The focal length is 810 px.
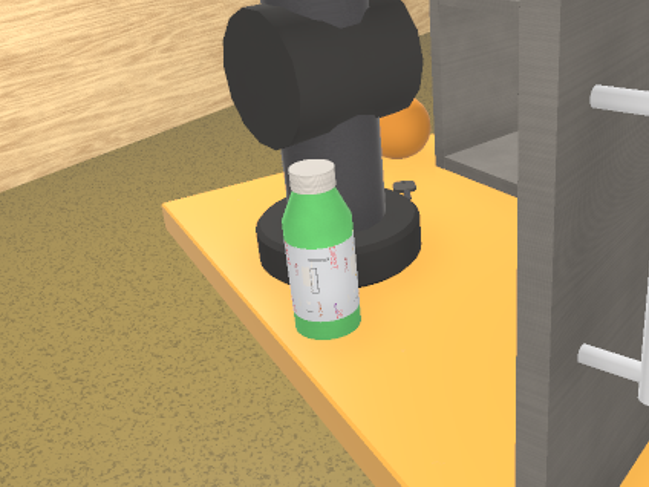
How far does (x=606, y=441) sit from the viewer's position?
1.223 ft

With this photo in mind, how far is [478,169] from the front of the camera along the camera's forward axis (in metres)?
0.778

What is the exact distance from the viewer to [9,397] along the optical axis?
2.133m

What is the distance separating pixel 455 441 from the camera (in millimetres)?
457

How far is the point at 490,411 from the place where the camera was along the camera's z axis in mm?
477

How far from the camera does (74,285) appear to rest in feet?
8.660

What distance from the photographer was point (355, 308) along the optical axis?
1.858 ft

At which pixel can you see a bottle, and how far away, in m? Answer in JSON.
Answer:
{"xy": [320, 253], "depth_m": 0.533}
